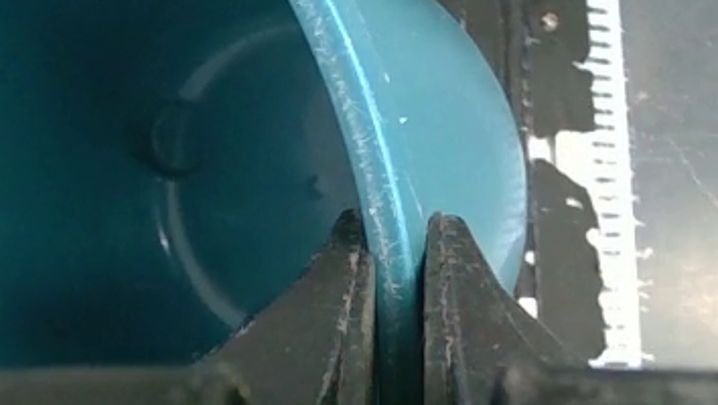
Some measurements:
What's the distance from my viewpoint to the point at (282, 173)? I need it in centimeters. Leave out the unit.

26.4

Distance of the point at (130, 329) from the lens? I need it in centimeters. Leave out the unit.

26.1

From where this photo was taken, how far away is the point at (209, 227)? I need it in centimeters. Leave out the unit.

27.4

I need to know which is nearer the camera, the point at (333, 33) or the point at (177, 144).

point at (333, 33)

